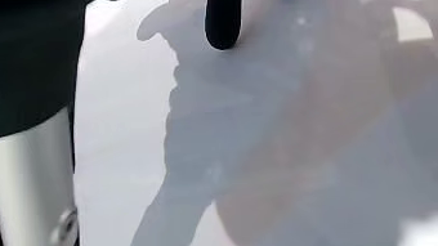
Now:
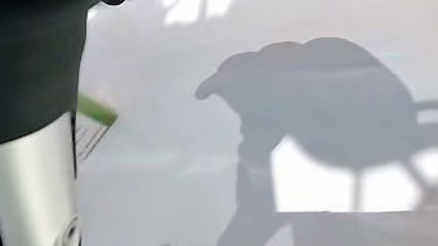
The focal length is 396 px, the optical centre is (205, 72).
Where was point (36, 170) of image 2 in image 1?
on the gripper
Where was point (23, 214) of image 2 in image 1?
on the gripper
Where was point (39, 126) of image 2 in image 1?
on the gripper
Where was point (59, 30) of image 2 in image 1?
on the gripper
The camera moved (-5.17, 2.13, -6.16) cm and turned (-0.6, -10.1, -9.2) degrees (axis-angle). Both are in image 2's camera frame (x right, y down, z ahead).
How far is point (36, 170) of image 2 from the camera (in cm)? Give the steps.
Match in image 1: it moves with the camera, so can't triangulate
Estimated depth ≈ 6.2 cm
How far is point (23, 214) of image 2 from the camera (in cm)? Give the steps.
Match in image 1: it moves with the camera, so can't triangulate
Estimated depth ≈ 6.3 cm
